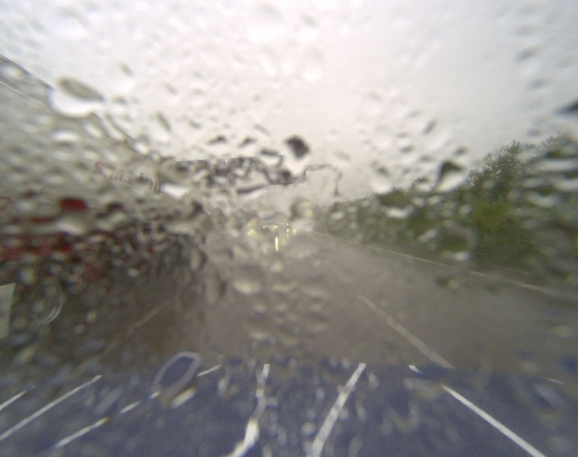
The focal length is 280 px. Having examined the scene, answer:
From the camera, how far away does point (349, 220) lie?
2835 centimetres

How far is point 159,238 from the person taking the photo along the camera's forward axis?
9061 millimetres

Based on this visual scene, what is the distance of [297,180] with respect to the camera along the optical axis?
36.1 m

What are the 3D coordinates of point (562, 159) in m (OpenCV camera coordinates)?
(27.54, -7.03, 30.91)

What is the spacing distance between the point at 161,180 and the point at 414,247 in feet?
35.9

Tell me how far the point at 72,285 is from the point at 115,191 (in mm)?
2072

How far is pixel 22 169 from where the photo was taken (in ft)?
10.9

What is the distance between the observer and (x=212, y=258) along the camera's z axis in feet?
36.7

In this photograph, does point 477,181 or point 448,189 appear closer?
point 477,181

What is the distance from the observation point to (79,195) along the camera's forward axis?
439 centimetres

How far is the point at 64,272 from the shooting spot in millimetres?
5194

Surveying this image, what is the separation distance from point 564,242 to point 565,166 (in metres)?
30.6

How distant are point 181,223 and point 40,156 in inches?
273

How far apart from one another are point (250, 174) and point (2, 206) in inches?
1319

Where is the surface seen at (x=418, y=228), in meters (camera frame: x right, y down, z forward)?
(5.83, -0.02, 13.50)

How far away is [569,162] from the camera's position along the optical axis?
3071 cm

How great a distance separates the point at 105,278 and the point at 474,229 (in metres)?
11.1

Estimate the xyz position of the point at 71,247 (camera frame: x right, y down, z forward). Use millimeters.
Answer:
(-4078, 351, 4957)

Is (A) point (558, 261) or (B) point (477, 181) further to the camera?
(B) point (477, 181)

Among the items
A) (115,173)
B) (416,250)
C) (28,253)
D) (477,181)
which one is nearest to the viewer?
(28,253)

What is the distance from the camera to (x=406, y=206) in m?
63.9

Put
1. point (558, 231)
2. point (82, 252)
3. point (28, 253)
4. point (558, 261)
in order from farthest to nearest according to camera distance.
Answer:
point (558, 231) > point (558, 261) > point (82, 252) > point (28, 253)

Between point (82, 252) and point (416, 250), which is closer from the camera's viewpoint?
point (82, 252)
